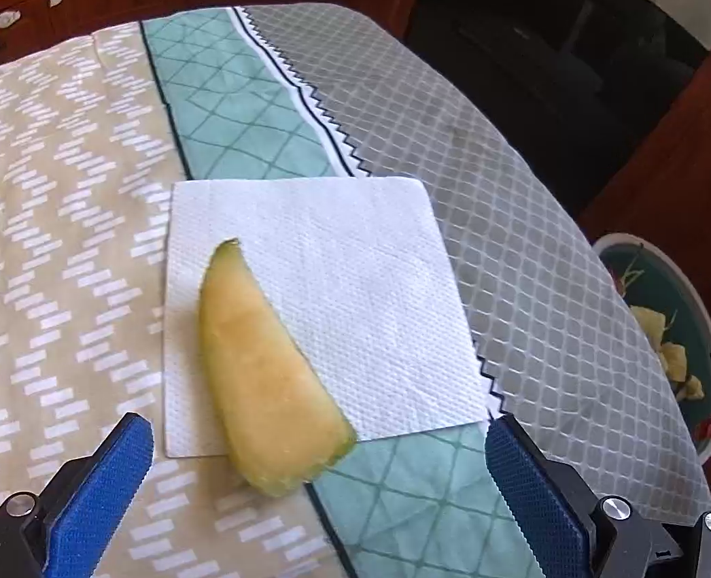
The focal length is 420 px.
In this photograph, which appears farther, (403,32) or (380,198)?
(403,32)

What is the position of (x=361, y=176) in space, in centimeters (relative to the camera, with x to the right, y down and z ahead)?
(0.4, -6.2, 22.4)

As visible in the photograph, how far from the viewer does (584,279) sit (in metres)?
0.226

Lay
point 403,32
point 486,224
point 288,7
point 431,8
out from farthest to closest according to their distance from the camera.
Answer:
point 403,32
point 431,8
point 288,7
point 486,224

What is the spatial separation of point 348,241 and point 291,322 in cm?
5.1

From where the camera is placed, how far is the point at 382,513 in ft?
0.465

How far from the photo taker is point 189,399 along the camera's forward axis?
0.485ft

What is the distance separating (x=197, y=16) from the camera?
0.287 metres

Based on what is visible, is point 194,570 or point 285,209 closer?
point 194,570

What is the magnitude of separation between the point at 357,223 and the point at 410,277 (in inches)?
1.49

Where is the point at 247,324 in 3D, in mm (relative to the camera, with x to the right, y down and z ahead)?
(-40, 13, 153)

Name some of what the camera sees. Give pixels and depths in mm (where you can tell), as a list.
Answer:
- bin [664, 304]
- dark oven [565, 19]: 532 mm
- yellow melon rind [264, 379]: 143 mm
- white paper napkin [328, 283]: 185 mm

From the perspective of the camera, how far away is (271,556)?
0.126 metres

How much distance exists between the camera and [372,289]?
18.9cm

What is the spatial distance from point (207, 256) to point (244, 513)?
0.362ft

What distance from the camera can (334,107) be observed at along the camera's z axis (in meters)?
0.252

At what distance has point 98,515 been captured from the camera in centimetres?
6.8
